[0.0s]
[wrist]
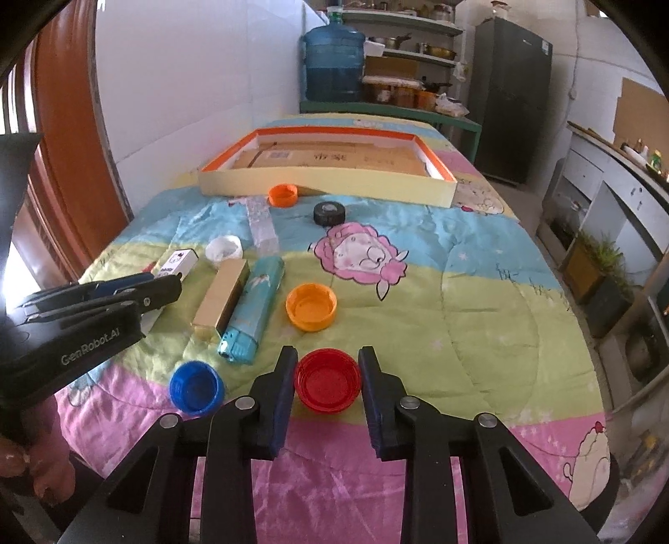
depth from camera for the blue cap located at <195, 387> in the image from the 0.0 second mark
5 inches.
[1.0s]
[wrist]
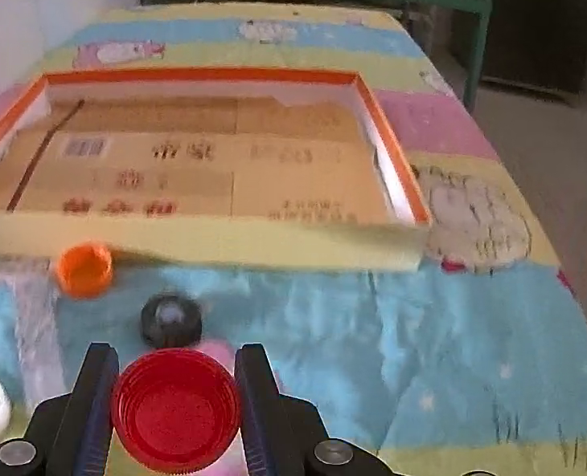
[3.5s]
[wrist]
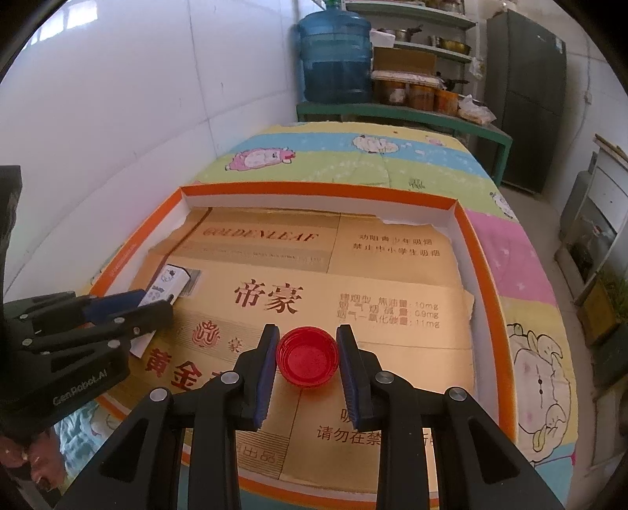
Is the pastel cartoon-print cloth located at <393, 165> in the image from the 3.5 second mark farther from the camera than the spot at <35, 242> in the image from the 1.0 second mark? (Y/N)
Y.
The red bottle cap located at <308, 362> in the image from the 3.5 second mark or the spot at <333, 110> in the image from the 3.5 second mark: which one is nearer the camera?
The red bottle cap located at <308, 362> in the image from the 3.5 second mark.
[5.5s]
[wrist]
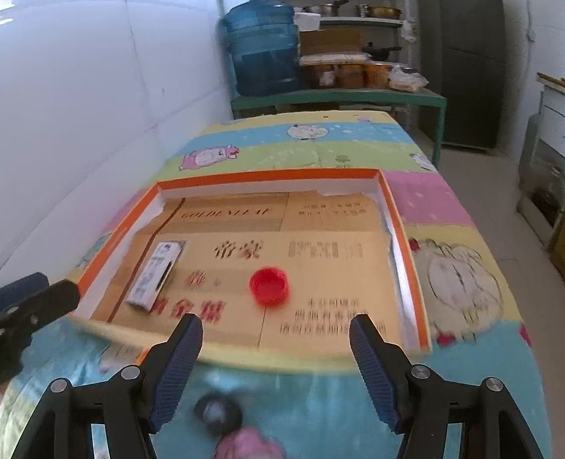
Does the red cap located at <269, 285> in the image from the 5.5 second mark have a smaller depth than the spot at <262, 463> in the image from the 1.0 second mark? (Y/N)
N.
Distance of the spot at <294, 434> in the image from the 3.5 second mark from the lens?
4 inches.
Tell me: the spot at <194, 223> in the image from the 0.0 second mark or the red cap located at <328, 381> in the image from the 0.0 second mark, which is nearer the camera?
The red cap located at <328, 381> in the image from the 0.0 second mark.
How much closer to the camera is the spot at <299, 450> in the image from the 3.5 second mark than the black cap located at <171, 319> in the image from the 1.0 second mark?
5 inches.
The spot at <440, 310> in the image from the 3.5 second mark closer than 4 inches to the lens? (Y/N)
N.
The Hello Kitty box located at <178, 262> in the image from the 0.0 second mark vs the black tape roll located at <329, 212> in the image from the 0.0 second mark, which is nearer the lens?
The Hello Kitty box.
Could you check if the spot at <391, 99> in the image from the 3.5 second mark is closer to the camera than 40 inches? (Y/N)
Y.
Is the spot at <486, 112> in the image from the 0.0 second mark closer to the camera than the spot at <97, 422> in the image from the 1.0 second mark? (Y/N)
N.
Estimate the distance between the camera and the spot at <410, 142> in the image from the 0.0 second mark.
16 inches.
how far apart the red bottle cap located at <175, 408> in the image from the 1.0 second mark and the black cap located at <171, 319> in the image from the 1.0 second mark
5 inches.
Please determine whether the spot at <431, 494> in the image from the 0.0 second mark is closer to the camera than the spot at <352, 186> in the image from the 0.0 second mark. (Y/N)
Y.
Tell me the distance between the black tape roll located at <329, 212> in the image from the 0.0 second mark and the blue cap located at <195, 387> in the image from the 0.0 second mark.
7 inches.
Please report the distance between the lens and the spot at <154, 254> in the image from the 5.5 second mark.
10 inches.
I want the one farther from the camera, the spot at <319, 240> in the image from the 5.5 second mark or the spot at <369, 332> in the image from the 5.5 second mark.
The spot at <319, 240> in the image from the 5.5 second mark.
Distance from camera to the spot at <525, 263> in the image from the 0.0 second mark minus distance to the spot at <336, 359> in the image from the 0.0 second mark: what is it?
4 inches.
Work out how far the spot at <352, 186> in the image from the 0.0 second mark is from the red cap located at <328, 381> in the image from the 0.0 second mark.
8 inches.
